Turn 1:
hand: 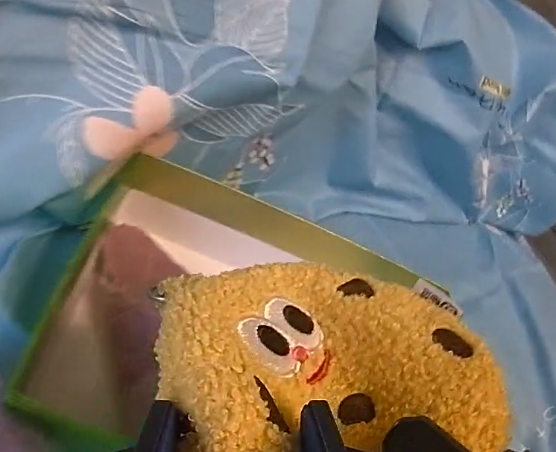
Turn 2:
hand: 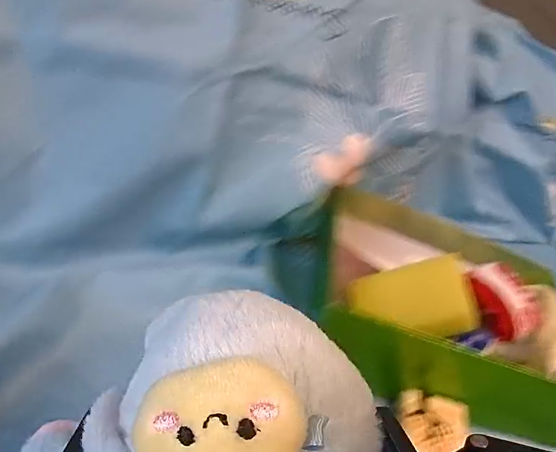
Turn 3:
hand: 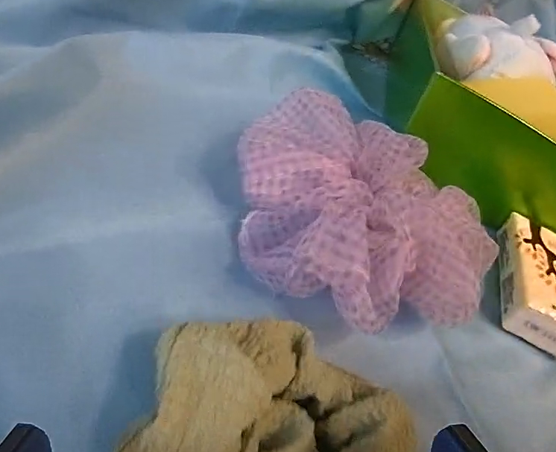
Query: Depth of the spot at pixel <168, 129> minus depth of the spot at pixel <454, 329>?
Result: Depth-wise, the spot at pixel <168, 129> exceeds the spot at pixel <454, 329> by 31 millimetres.
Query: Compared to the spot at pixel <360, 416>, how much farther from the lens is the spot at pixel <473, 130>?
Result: The range offset of the spot at pixel <473, 130> beyond the spot at pixel <360, 416> is 85 millimetres.
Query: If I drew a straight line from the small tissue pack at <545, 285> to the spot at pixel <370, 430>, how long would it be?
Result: distance from the small tissue pack at <545, 285> to the spot at pixel <370, 430> is roughly 133 millimetres
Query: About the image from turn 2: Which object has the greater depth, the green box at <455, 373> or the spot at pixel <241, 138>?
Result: Measured from the camera, the farther of the green box at <455, 373> and the spot at pixel <241, 138> is the spot at pixel <241, 138>.
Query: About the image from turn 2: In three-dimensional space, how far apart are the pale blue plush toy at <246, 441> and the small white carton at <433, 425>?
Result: The vector from the pale blue plush toy at <246, 441> to the small white carton at <433, 425> has a length of 264 millimetres.
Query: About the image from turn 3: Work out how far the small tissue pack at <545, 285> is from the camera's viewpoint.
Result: The camera depth at the small tissue pack at <545, 285> is 203 millimetres.
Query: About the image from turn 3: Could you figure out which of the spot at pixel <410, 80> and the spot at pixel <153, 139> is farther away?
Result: Between the spot at pixel <410, 80> and the spot at pixel <153, 139>, the object deeper in the scene is the spot at pixel <410, 80>.
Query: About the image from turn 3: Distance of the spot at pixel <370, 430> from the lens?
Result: The distance between the lens and the spot at pixel <370, 430> is 132 millimetres.
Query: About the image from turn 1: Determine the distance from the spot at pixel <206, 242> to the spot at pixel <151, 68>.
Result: Going straight from the spot at pixel <206, 242> to the spot at pixel <151, 68> covers 144 millimetres.
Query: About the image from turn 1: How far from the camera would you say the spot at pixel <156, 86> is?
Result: The spot at pixel <156, 86> has a depth from the camera of 264 millimetres.
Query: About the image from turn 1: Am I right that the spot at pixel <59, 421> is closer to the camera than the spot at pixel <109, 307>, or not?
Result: Yes.
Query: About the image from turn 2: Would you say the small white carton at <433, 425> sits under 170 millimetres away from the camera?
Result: No.
